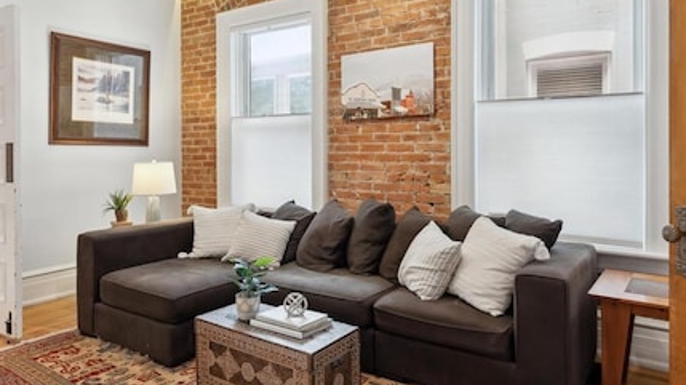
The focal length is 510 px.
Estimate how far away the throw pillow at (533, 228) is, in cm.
289.3
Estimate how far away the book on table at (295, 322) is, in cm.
240.0
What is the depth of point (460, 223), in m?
3.135
